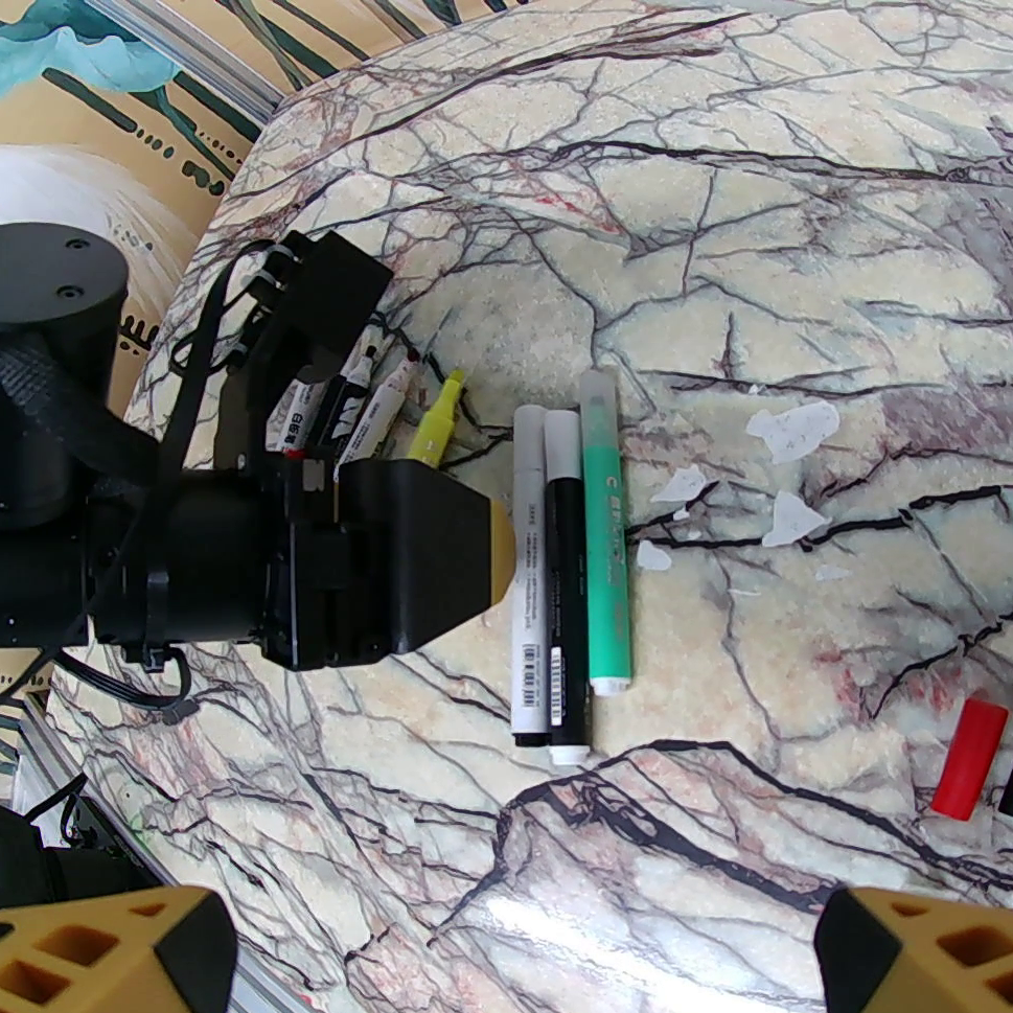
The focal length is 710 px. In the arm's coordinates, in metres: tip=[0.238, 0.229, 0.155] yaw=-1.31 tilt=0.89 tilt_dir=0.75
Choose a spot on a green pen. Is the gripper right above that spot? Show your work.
Green pen: at (604, 496)
Spot straight below the gripper: (771, 794)
Gap right in the picture: about -0.057 m
Gap up in the picture: about 0.115 m
Picture right, in the arm's axes = (cos(yaw), sin(yaw)) = (cos(-1.31), sin(-1.31)) = (0.258, -0.966)
Picture up, in the arm's axes = (-sin(yaw), cos(yaw)) = (0.966, 0.258)
Move = gap right * picture right + gap up * picture up = -0.057 * (0.258, -0.966) + 0.115 * (0.966, 0.258) = (0.096, 0.085) m
Target = tip + move = (0.238, 0.229) + (0.096, 0.085) = (0.334, 0.314) m
Length of the move = sqrt(0.096^2 + 0.085^2) = 0.128 m
Lined up (within 0.02 m)? 0.128 >= 0.02, so no
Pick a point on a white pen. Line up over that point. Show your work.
White pen: at (530, 727)
Spot straight below the gripper: (771, 794)
Gap right in the picture: about -0.088 m
Gap up in the picture: about 0.028 m
Picture right, in the arm's axes = (cos(yaw), sin(yaw)) = (cos(-1.31), sin(-1.31)) = (0.258, -0.966)
Picture up, in the arm's axes = (-sin(yaw), cos(yaw)) = (0.966, 0.258)
Move = gap right * picture right + gap up * picture up = -0.088 * (0.258, -0.966) + 0.028 * (0.966, 0.258) = (0.004, 0.092) m
Target = tip + move = (0.238, 0.229) + (0.004, 0.092) = (0.242, 0.321) m
Length of the move = sqrt(0.004^2 + 0.092^2) = 0.092 m
Already lined up (within 0.02 m)? 0.092 >= 0.02, so no
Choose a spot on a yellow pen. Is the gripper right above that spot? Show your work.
Yellow pen: at (433, 436)
Spot straight below the gripper: (771, 794)
Gap right in the picture: about -0.144 m
Gap up in the picture: about 0.162 m
Picture right, in the arm's axes = (cos(yaw), sin(yaw)) = (cos(-1.31), sin(-1.31)) = (0.258, -0.966)
Picture up, in the arm's axes = (-sin(yaw), cos(yaw)) = (0.966, 0.258)
Move = gap right * picture right + gap up * picture up = -0.144 * (0.258, -0.966) + 0.162 * (0.966, 0.258) = (0.119, 0.181) m
Target = tip + move = (0.238, 0.229) + (0.119, 0.181) = (0.357, 0.410) m
Length of the move = sqrt(0.119^2 + 0.181^2) = 0.217 m
Lined up (within 0.02 m)? 0.217 >= 0.02, so no
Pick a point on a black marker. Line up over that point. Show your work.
Black marker: at (568, 615)
Spot straight below the gripper: (771, 794)
Gap right in the picture: about -0.073 m
Gap up in the picture: about 0.069 m
Picture right, in the arm's axes = (cos(yaw), sin(yaw)) = (cos(-1.31), sin(-1.31)) = (0.258, -0.966)
Picture up, in the arm's axes = (-sin(yaw), cos(yaw)) = (0.966, 0.258)
Move = gap right * picture right + gap up * picture up = -0.073 * (0.258, -0.966) + 0.069 * (0.966, 0.258) = (0.048, 0.088) m
Target = tip + move = (0.238, 0.229) + (0.048, 0.088) = (0.286, 0.317) m
Length of the move = sqrt(0.048^2 + 0.088^2) = 0.100 m
Already lined up (within 0.02 m)? 0.100 >= 0.02, so no
